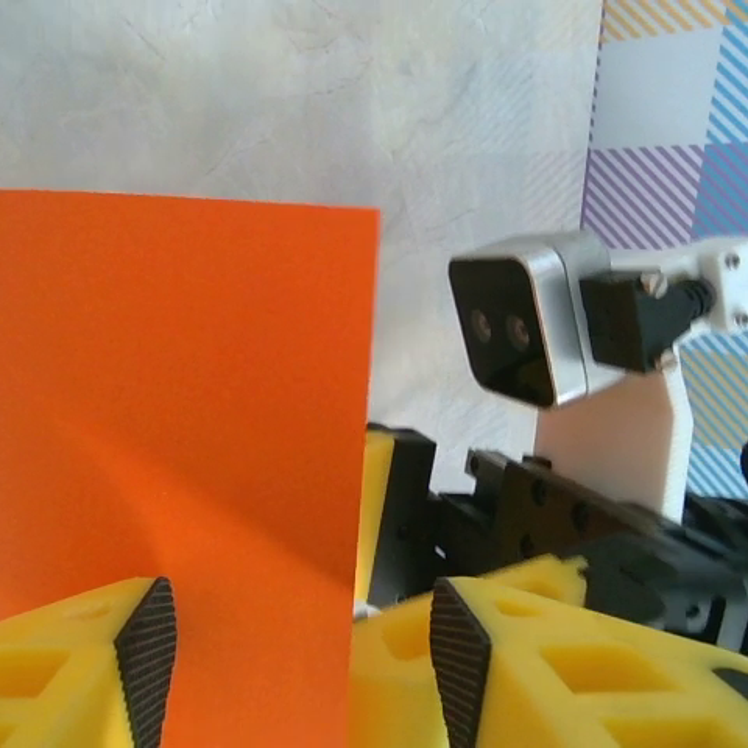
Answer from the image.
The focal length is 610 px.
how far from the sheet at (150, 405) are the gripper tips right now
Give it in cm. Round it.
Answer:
Approx. 4 cm
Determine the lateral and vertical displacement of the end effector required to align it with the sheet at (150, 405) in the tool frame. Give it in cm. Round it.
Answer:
2 cm to the left, 3 cm up
